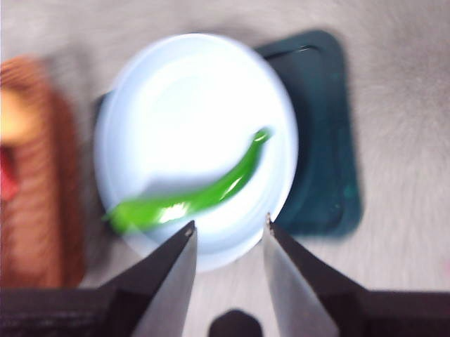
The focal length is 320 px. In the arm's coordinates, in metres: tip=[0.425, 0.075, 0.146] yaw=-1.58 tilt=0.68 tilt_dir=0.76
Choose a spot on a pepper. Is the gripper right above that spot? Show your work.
Pepper: pixel (136, 214)
Going straight down, the gripper lands at: (313, 215)
Offset right in the picture ≈ -0.144 m
Offset up in the picture ≈ -0.002 m
Picture right, in the arm's axes = (cos(yaw), sin(yaw)) = (cos(-1.58), sin(-1.58)) = (-0.009, -1.000)
Picture up, in the arm's axes = (-sin(yaw), cos(yaw)) = (1.000, -0.009)
Move = offset right × picture right + offset up × picture up = -0.144 × (-0.009, -1.000) + (-0.002) × (1.000, -0.009) = (-0.001, 0.144) m
New position = tip + move = (0.425, 0.075) + (-0.001, 0.144) = (0.424, 0.219) m
Distance to move = √((-0.001)² + 0.144²) = 0.144 m
Lined up (within 0.02 m)? 0.144 ≥ 0.02, so no
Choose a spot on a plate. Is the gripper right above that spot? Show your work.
Plate: pixel (183, 111)
Going straight down, the gripper lands at: (313, 215)
Offset right in the picture ≈ -0.116 m
Offset up in the picture ≈ 0.094 m
Picture right, in the arm's axes = (cos(yaw), sin(yaw)) = (cos(-1.58), sin(-1.58)) = (-0.009, -1.000)
Picture up, in the arm's axes = (-sin(yaw), cos(yaw)) = (1.000, -0.009)
Move = offset right × picture right + offset up × picture up = -0.116 × (-0.009, -1.000) + 0.094 × (1.000, -0.009) = (0.095, 0.115) m
New position = tip + move = (0.425, 0.075) + (0.095, 0.115) = (0.520, 0.190) m
Distance to move = √(0.095² + 0.115²) = 0.149 m
Lined up (within 0.02 m)? 0.149 ≥ 0.02, so no
